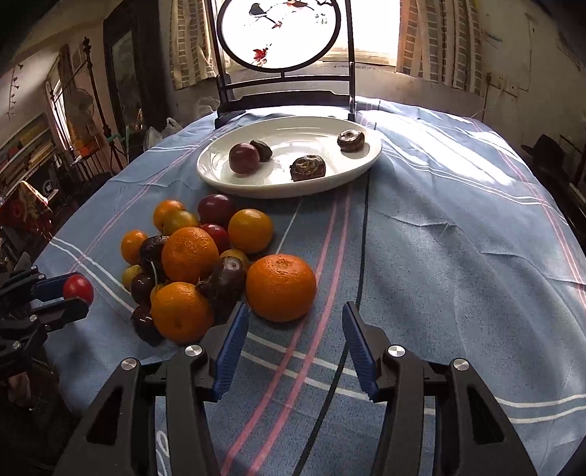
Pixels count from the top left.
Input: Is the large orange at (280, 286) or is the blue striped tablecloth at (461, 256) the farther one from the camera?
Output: the blue striped tablecloth
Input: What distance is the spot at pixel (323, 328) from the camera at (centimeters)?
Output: about 14.1 cm
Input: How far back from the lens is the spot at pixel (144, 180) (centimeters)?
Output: about 35.4 cm
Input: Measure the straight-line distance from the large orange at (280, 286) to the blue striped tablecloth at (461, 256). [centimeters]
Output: about 16.0 cm
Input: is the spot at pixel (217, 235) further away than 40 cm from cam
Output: nope
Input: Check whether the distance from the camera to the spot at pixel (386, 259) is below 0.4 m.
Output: yep
